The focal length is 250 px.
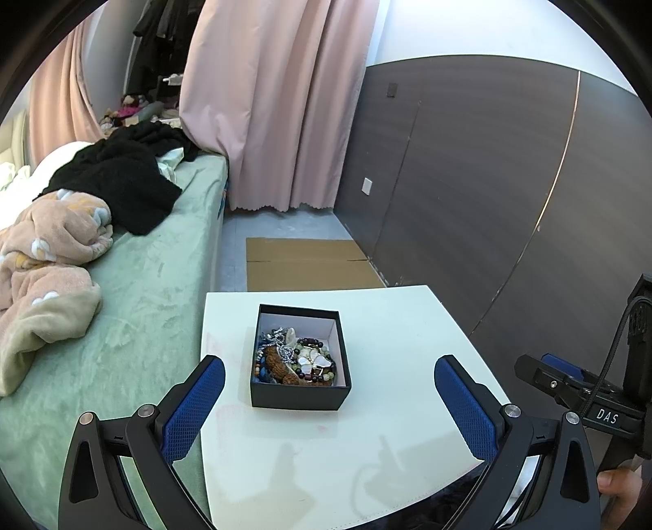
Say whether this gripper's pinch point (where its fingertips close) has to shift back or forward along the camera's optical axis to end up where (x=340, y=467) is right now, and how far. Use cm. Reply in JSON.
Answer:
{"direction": "forward", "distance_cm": 7.9}

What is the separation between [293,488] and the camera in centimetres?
18.3

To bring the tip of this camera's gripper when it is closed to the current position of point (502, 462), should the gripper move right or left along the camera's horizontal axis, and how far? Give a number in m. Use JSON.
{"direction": "right", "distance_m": 0.047}

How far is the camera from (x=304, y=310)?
0.312 meters

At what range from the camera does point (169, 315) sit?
1.035 feet

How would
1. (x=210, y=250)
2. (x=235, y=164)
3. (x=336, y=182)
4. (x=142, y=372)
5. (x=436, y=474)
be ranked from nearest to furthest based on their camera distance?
1. (x=436, y=474)
2. (x=142, y=372)
3. (x=210, y=250)
4. (x=235, y=164)
5. (x=336, y=182)

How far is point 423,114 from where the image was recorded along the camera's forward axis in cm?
86.2

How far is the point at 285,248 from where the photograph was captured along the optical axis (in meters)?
1.342

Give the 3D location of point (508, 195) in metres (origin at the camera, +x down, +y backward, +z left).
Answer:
(-0.263, -0.575, -0.543)

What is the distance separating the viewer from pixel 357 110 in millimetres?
1393

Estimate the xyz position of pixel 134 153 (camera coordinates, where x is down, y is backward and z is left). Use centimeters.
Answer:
(-39.2, -50.9, 58.2)

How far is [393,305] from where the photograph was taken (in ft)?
1.438

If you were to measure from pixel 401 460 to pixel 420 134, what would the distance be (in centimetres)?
113.8

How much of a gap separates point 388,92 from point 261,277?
47.34 inches

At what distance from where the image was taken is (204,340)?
301 mm

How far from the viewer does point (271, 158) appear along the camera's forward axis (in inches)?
52.82

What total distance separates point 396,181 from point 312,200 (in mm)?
731

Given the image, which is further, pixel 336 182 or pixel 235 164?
pixel 336 182

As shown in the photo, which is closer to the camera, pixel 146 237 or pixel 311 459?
pixel 311 459

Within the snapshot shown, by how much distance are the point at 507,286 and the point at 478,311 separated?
0.143m

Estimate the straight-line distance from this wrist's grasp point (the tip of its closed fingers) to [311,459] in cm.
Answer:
16.9

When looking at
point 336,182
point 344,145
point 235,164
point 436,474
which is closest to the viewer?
point 436,474

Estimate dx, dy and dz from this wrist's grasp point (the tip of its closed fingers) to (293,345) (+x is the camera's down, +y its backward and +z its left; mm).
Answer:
(42, -168, 42)

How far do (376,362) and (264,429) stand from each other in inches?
7.03

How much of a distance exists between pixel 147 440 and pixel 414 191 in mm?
1137

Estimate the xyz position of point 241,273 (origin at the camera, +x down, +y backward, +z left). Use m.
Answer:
(-0.045, -1.106, 0.399)

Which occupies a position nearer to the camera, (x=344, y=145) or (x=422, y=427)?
(x=422, y=427)
